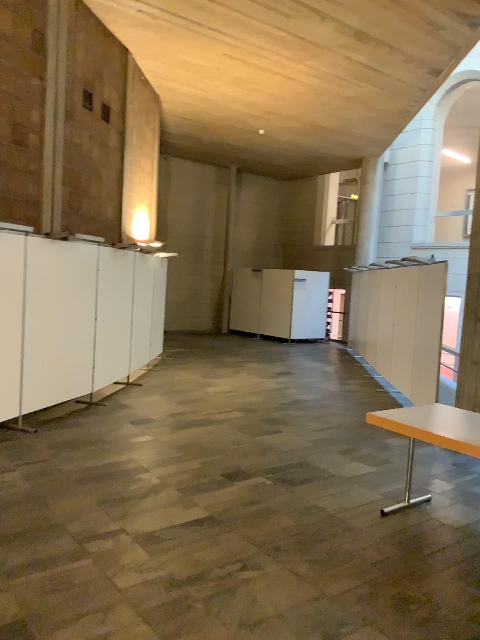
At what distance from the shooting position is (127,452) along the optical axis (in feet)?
15.5

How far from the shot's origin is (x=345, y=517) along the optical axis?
3.69 m

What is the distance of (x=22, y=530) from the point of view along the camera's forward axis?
10.7 feet

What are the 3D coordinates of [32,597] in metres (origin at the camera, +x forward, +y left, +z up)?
(2.61, 1.01, -1.40)

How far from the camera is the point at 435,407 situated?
13.5 feet

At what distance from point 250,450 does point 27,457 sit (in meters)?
1.94

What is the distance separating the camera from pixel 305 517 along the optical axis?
3.65 m

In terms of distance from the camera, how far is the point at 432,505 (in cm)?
400

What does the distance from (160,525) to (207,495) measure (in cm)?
57

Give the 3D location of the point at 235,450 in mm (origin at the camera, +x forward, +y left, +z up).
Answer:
(4930, 38, -1274)

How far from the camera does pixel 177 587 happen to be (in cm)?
277

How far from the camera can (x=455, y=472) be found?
464cm

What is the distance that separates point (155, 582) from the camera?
2801mm

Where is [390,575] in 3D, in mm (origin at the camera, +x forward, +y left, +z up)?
(3004, -855, -1484)

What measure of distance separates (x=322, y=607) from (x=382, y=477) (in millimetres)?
1926
